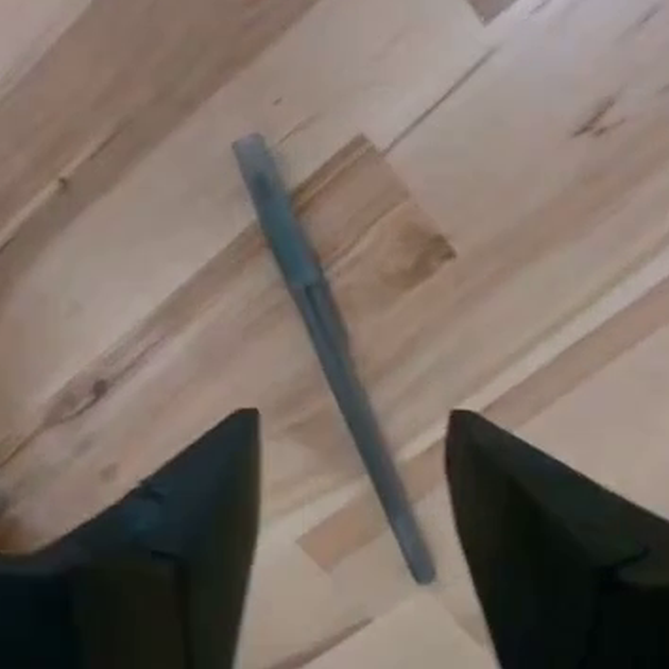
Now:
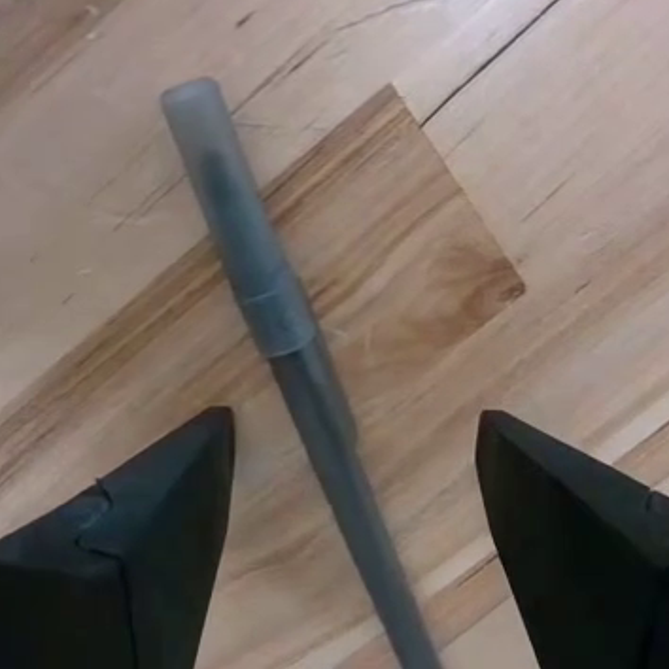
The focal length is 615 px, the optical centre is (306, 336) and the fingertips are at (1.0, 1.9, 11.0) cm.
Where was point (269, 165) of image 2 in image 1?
[293, 179]
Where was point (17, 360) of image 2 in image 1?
[155, 286]
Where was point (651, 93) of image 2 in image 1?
[529, 133]
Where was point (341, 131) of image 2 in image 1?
[334, 160]
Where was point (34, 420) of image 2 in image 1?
[160, 325]
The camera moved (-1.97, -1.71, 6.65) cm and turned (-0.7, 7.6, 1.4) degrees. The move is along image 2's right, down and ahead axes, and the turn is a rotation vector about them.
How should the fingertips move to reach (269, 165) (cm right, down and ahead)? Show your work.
In image 1: (293, 179)
Lens distortion: small
Corrected for the turn = (293, 179) rotated by (0.7, -7.6, -1.4) degrees = (206, 170)
Disparity in x = 206 − 269 = -63 px
Pixels from centre = 206 − 306 = -100 px
Depth = (focal length × move right − pixels from centre × move ahead) / disparity = (615 × (-1.97) − (-100) × 6.65) / (-63) = (-1211.55 − (-665)) / (-63) = -546.55 / (-63) = 8.7 cm
Right of the camera = (x − centre x) × depth / focal length = (269 − 306) × 8.7 / 615 = -0.5 cm
Down from the camera = (y − centre y) × depth / focal length = (165 − 336) × 8.7 / 615 = -2.4 cm
Offset = (right, down, depth) − fingertips = (-0.5, -2.4, 8.7) − (1.0, 1.9, 11.0) = (-1.5, -4.3, -2.3) cm
Would closing now pinch that exact spot? no
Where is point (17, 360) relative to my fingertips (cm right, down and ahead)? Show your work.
In image 1: (155, 286)
Lens distortion: small
Corrected for the turn = (155, 286) rotated by (0.7, -7.6, -1.4) degrees = (63, 281)
Disparity in y = 281 − 360 = -79 px
Pixels from centre = 281 − 336 = -55 px
Depth = (focal length × move down − pixels from centre × move ahead) / disparity = (615 × (-1.71) − (-55) × 6.65) / (-79) = (-1051.65 − (-365.75)) / (-79) = -685.9 / (-79) = 8.7 cm
Right of the camera = (x − centre x) × depth / focal length = (17 − 306) × 8.7 / 615 = -4.1 cm
Down from the camera = (y − centre y) × depth / focal length = (360 − 336) × 8.7 / 615 = 0.3 cm
Offset = (right, down, depth) − fingertips = (-4.1, 0.3, 8.7) − (1.0, 1.9, 11.0) = (-5.1, -1.6, -2.3) cm
Would closing now pinch that exact spot? no
